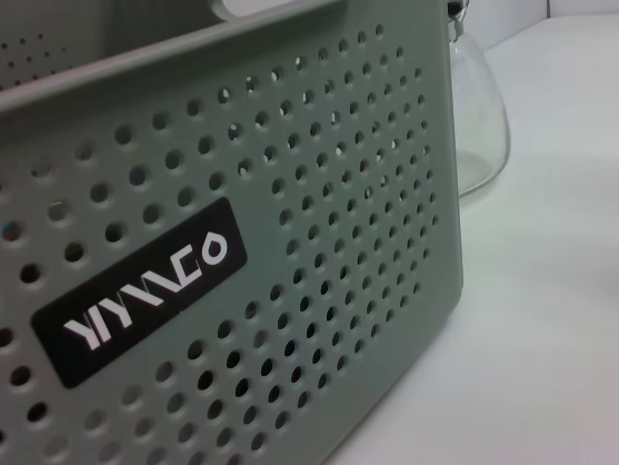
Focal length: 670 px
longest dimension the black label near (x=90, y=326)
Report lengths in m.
0.057
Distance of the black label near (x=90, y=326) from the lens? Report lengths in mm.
158
